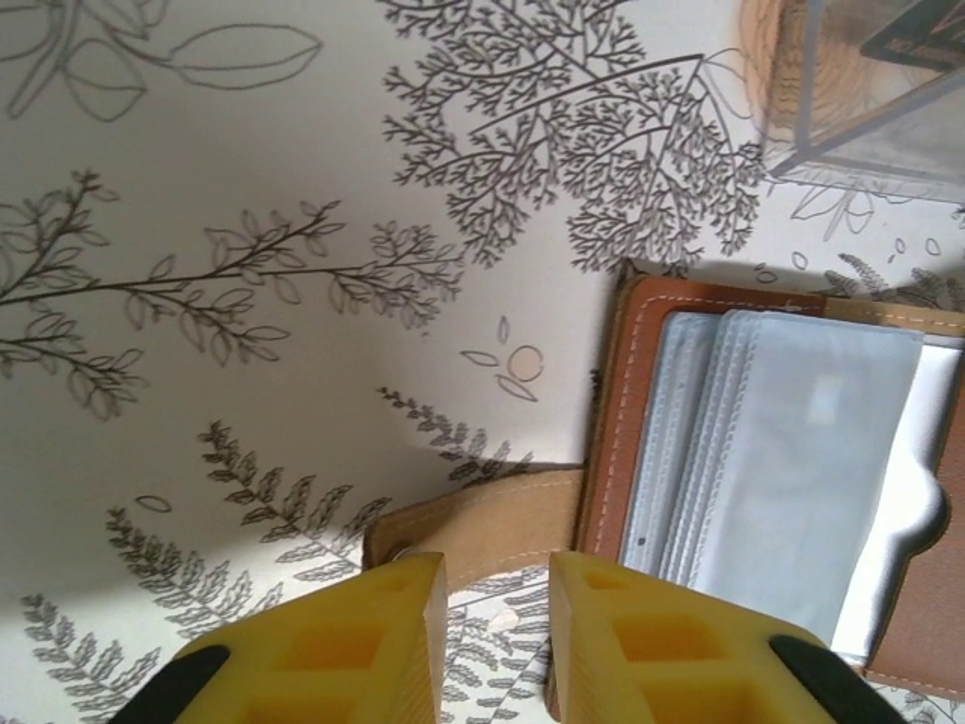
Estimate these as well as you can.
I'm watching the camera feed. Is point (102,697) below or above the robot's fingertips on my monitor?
Below.
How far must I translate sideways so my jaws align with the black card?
Right by 9.7 cm.
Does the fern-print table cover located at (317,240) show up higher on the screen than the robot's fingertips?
Yep.
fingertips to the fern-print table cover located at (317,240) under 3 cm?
Nope.
